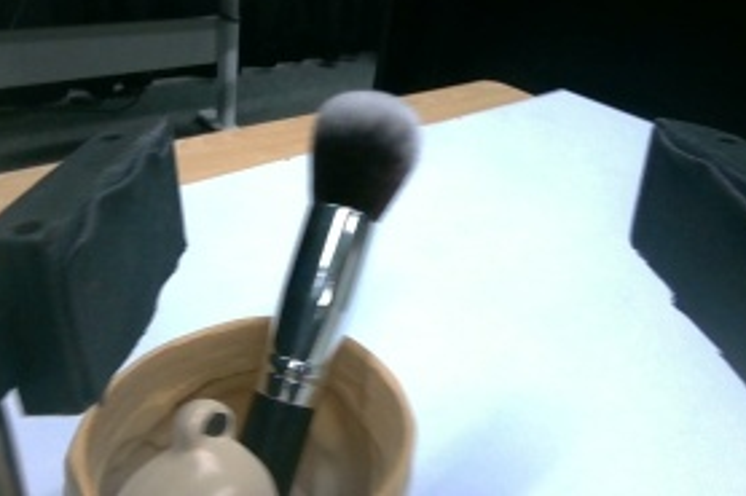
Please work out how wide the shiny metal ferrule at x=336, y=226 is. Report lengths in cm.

Around 1.5 cm, I'd say.

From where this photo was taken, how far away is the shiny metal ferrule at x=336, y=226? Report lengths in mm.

It's about 152 mm away.

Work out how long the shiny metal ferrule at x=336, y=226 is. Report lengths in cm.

I'd put the shiny metal ferrule at x=336, y=226 at 5.0 cm.

